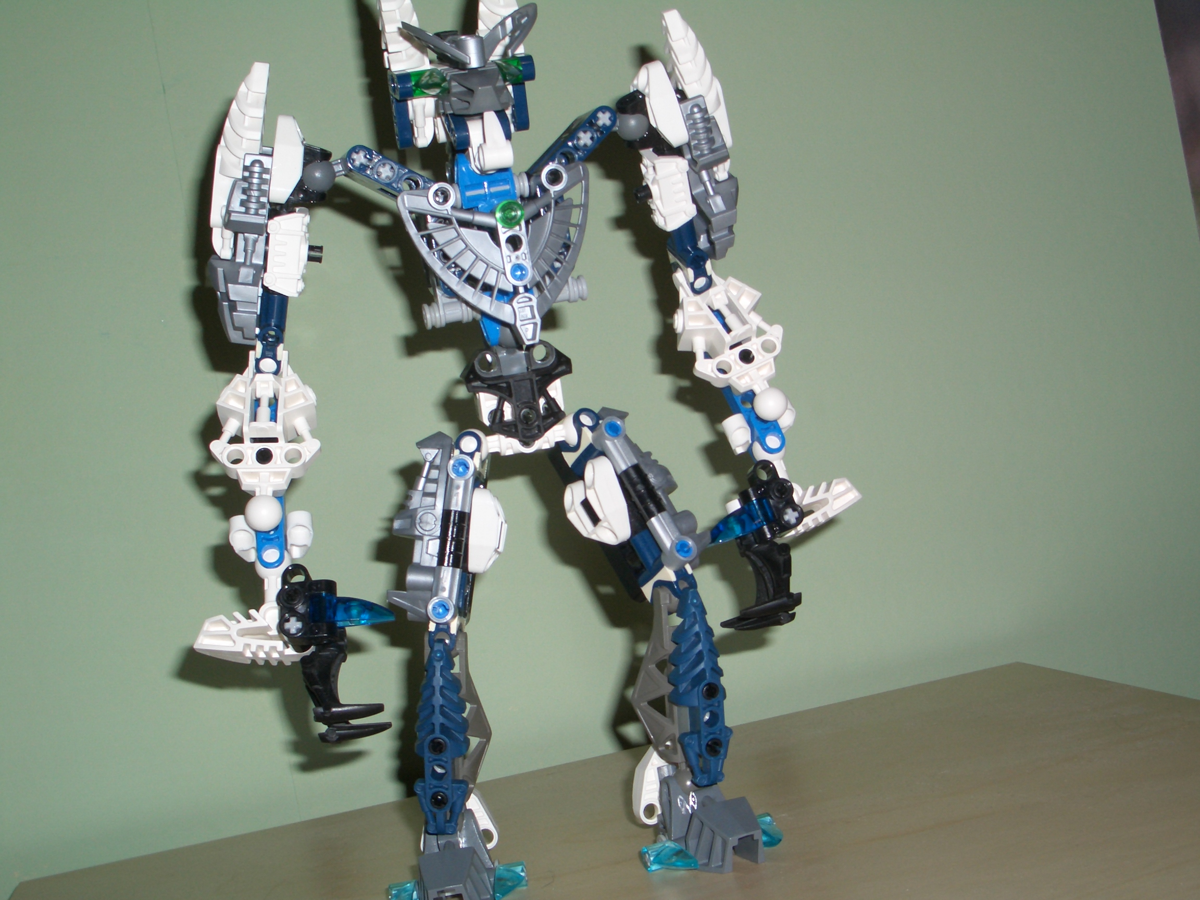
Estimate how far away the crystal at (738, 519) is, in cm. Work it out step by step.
Opposite edges: (710, 542), (772, 512)
Real size ≈ 2.0 cm
Apparent size = √((772 - 710)² + (542 - 512)²) = 69 px
Focal length ≈ 1700 px
Distance = focal length · real size / apparent size = 1700 · 2.0 / 69 = 49.3 cm
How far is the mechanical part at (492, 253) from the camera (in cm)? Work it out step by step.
Opposite edges: (397, 205), (588, 205)
Real size ≈ 5.2 cm
Apparent size = 588 - 397 = 191 px
Distance = focal length · real size / apparent size = 1700 · 5.2 / 191 = 46.3 cm
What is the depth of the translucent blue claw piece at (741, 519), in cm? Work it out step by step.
Opposite edges: (709, 542), (772, 511)
Real size ≈ 2.0 cm
Apparent size = √((772 - 709)² + (542 - 511)²) = 70 px
Distance = focal length · real size / apparent size = 1700 · 2.0 / 70 = 48.6 cm
